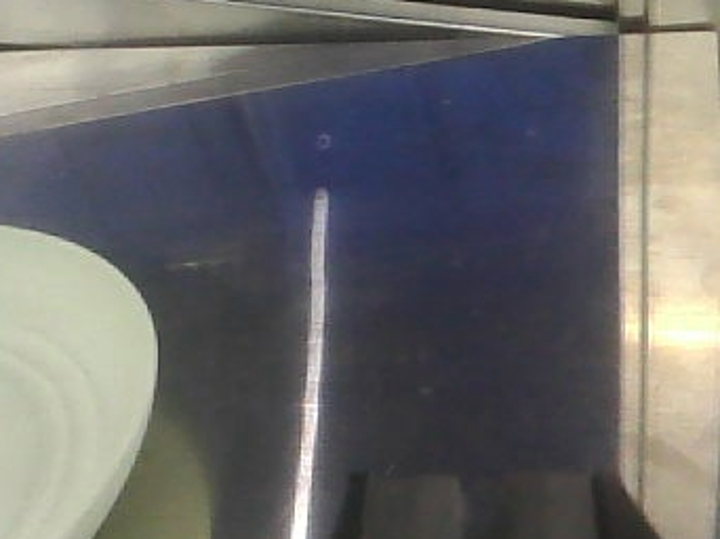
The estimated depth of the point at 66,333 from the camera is 33.5 centimeters.
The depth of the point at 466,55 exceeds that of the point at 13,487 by 23.5 centimeters.
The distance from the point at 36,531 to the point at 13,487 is 2.7 centimeters.
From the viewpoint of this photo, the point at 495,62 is 52.0 centimeters away.
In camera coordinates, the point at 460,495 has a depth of 10.4 centimeters.
